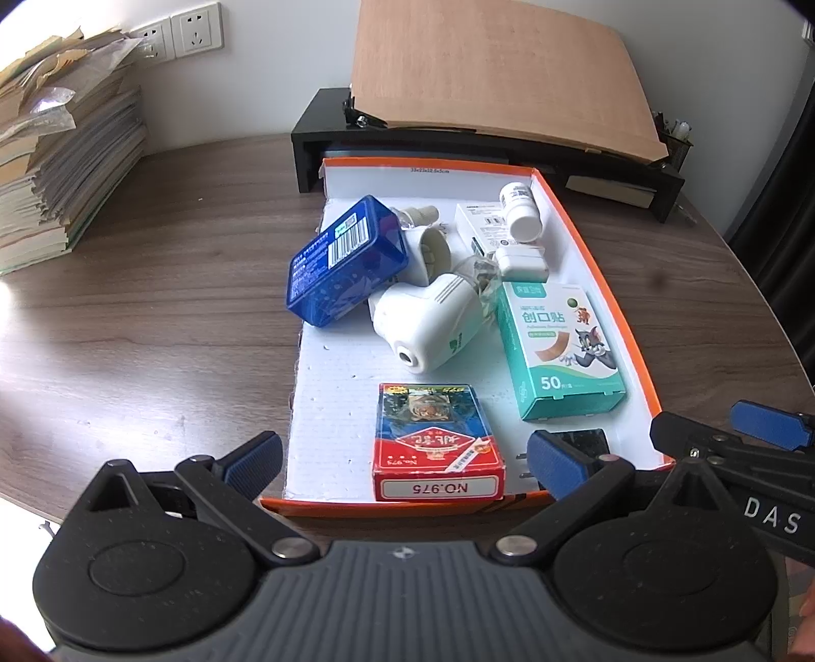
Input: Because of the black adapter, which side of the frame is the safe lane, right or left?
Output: left
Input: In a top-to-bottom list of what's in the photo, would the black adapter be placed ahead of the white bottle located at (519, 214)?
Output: no
